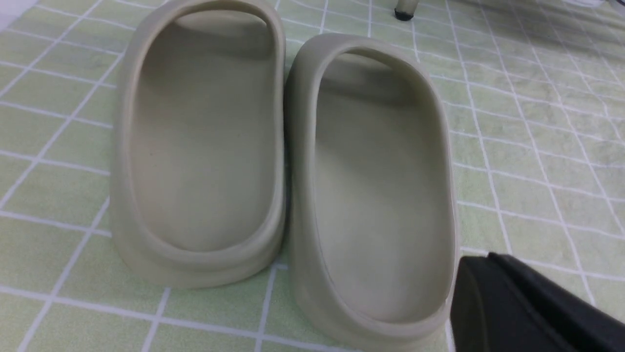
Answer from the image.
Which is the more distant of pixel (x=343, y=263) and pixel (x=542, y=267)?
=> My answer is pixel (x=542, y=267).
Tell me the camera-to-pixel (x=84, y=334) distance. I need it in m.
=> The camera is 0.193 meters from pixel (x=84, y=334).
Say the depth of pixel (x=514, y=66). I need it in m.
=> 0.460 meters.
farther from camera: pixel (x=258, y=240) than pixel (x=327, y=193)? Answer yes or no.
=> No.
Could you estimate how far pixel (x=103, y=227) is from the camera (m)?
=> It's roughly 0.232 meters from the lens.
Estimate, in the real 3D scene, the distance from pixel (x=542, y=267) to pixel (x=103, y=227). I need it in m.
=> That's roughly 0.256 meters.
